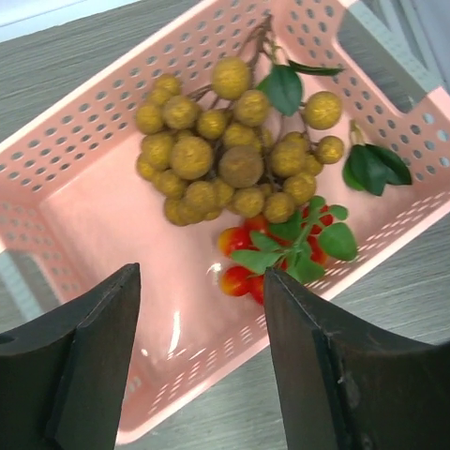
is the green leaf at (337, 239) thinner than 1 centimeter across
No.
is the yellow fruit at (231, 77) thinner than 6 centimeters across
Yes.
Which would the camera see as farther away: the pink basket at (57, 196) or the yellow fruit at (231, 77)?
The pink basket.
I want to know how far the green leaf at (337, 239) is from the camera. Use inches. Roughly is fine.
Approx. 9 inches.
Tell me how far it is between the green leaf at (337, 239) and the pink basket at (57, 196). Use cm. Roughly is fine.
Approx. 24 centimeters.
